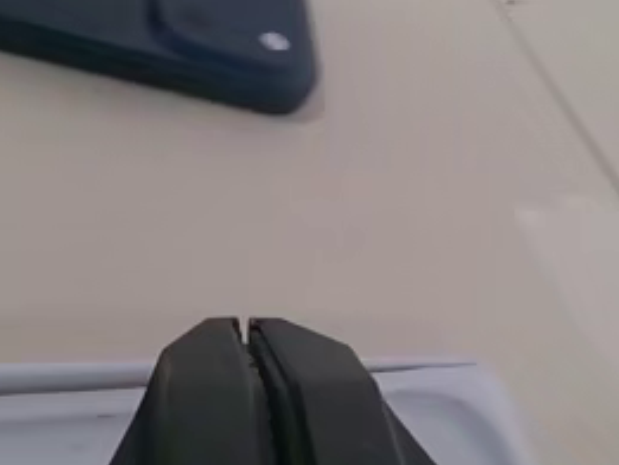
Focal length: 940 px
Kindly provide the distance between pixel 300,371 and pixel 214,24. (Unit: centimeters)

15.8

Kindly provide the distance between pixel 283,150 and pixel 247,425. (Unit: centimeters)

15.6

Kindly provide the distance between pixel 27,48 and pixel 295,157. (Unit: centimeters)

6.7

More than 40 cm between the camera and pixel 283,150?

Nope.

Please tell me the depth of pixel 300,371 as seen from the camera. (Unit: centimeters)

7.9

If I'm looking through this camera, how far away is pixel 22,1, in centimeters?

20.1

